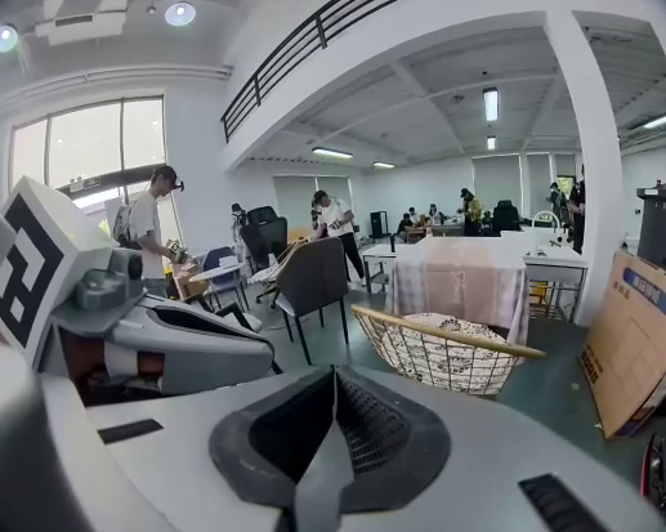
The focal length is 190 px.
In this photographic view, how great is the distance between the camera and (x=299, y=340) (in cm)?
149.7

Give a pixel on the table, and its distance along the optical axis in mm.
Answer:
(461, 284), 764 mm

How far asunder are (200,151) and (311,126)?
233.0cm

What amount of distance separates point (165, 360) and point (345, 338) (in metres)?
1.402

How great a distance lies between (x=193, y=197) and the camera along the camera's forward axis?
3303 millimetres

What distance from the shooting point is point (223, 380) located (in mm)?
93

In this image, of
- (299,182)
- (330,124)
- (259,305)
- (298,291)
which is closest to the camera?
(298,291)

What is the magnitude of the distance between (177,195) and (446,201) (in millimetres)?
6646

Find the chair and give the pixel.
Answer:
(442, 344)

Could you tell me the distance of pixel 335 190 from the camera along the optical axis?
5501 millimetres

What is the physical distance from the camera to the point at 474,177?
4621 millimetres

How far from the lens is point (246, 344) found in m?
0.109

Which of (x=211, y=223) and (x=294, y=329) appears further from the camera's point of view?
(x=211, y=223)

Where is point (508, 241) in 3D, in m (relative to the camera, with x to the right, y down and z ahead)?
(1.053, -0.152, 0.929)

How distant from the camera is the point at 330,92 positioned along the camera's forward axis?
174.7 cm

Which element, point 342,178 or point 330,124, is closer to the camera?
point 330,124

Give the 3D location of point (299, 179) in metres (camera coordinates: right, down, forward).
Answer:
(-0.893, -2.305, 4.904)

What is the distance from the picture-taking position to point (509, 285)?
62.1 cm

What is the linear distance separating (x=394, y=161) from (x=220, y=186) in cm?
464.1
